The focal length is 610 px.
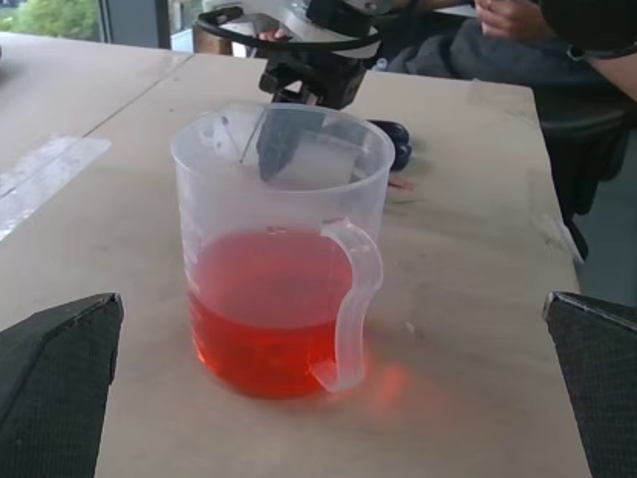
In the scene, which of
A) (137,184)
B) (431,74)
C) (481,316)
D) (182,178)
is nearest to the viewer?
(182,178)

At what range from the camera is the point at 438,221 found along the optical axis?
39.8 cm

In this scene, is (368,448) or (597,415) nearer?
(597,415)

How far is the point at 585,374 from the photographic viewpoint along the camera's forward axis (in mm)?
92

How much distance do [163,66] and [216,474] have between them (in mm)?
508

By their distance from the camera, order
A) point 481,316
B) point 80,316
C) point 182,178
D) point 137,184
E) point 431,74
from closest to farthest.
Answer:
1. point 80,316
2. point 182,178
3. point 481,316
4. point 137,184
5. point 431,74

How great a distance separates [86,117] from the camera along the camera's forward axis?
50.6 centimetres

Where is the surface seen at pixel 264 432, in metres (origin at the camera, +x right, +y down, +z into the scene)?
(-0.022, 0.079, 0.240)

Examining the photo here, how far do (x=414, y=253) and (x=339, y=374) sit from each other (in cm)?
12.9

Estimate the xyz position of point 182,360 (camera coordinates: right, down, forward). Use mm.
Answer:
(-63, 56, 271)

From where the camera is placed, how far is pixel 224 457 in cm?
22.8

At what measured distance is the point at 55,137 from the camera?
18.52 inches

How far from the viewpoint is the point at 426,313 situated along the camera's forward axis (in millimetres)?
314

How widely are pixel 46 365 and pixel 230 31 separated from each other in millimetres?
327

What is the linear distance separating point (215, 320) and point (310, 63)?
20.6cm

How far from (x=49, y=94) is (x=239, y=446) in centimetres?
44.4

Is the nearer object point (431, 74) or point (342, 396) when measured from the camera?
point (342, 396)

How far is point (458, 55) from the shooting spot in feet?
3.178

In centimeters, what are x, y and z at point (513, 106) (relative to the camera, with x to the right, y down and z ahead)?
(18.9, -12.9, 60.9)

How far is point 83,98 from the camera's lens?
0.540 m

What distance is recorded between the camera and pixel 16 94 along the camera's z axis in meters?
0.551

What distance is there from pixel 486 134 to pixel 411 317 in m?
0.276

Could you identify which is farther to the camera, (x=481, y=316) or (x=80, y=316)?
(x=481, y=316)
